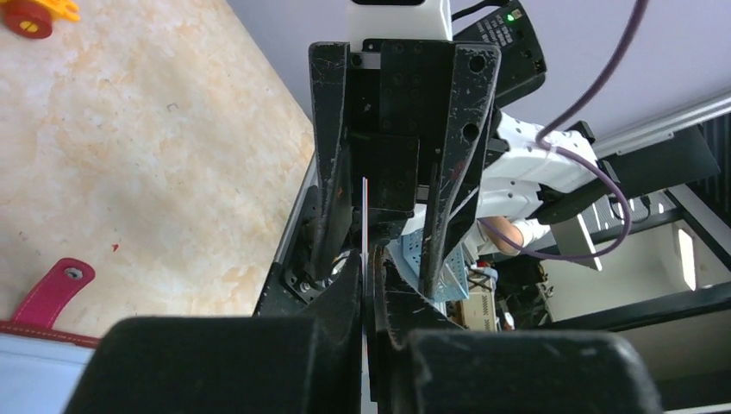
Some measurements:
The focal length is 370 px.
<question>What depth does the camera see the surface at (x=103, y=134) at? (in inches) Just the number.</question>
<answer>12.4</answer>
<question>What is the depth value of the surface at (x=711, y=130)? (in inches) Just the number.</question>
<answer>139.9</answer>
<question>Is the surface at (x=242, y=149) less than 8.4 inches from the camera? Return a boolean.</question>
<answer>false</answer>
